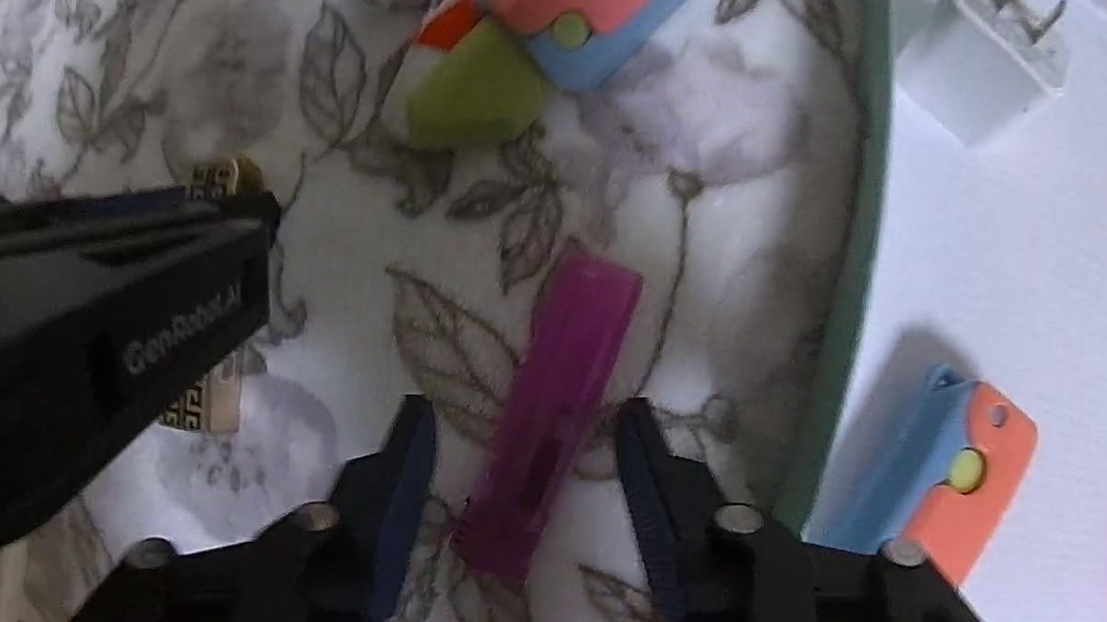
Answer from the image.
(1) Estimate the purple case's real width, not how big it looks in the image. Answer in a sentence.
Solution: I'd estimate 20 millimeters.
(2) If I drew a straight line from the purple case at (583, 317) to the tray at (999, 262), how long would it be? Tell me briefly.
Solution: 125 millimeters
